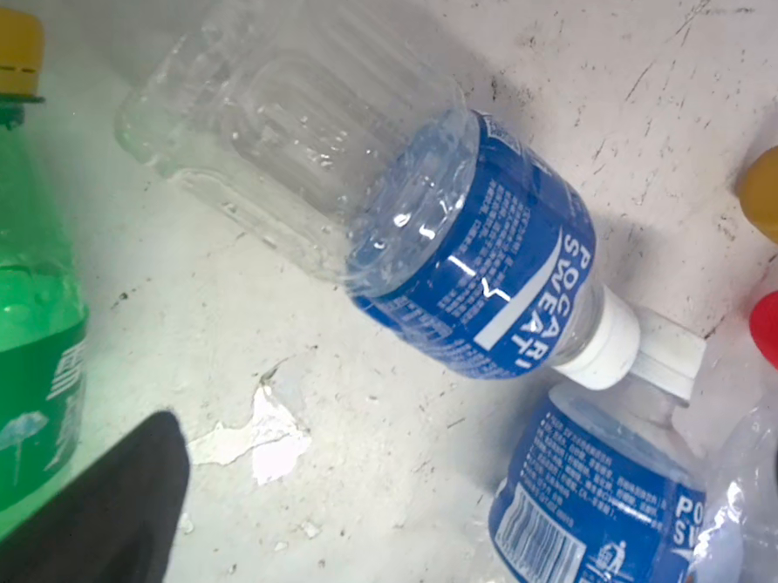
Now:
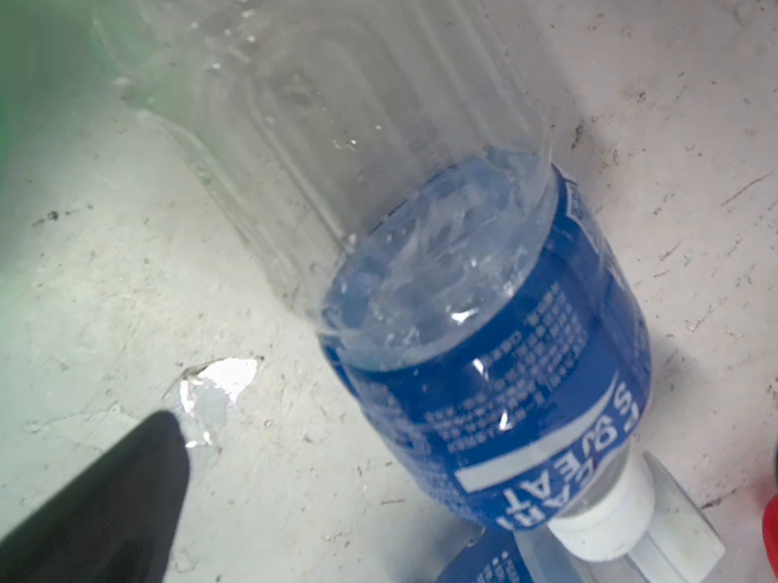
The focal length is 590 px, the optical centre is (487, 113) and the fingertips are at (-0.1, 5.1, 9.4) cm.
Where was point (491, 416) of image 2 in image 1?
[481, 285]
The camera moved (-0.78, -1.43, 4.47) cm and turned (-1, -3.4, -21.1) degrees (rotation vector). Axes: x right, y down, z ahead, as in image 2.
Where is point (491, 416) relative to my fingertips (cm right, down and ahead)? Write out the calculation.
Match in image 1: (481, 285)
Lens distortion: small
With the camera's turn undone = (481, 285) rotated by (1, 3.4, 21.1) degrees = (456, 267)
Parallax in y = 267 - 416 = -149 px
Pixels from centre = 267 - 113 = 154 px
Depth = (focal length * move down - pixels from centre * move ahead) / parallax = (590 * (-1.43) - 154 * 4.47) / (-149) = (-843.7 - 688.38) / (-149) = -1532.08 / (-149) = 10.3 cm
Right of the camera ~ 0.1 cm
Down from the camera ~ 5.0 cm
Offset = (right, down, depth) - fingertips = (0.1, 5.0, 10.3) - (-0.1, 5.1, 9.4) = (0.2, -0.1, 0.9) cm
Between the fingers? maybe
